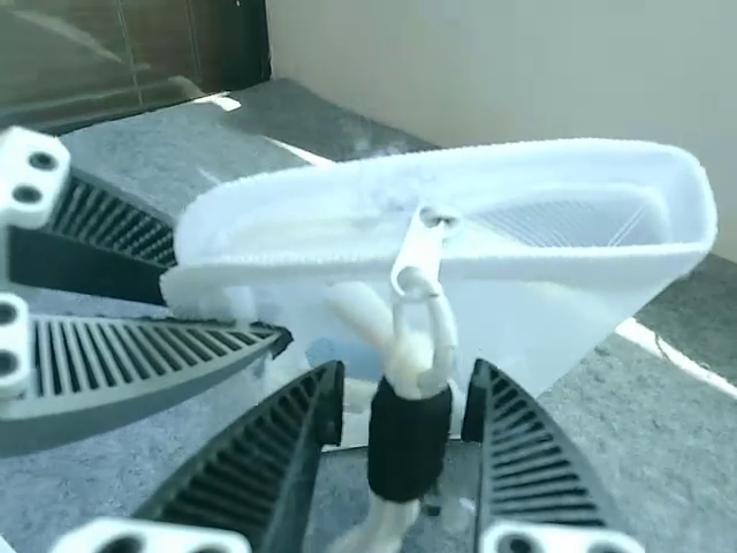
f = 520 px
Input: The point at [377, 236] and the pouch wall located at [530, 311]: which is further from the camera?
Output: The pouch wall located at [530, 311].
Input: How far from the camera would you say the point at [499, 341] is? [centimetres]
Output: 15.6 cm.
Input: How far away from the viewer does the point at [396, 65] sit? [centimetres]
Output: 62.0 cm.
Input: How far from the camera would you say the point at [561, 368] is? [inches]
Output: 6.8 in.
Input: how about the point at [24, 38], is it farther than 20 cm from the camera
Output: Yep.
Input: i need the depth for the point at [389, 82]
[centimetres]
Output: 63.9 cm.
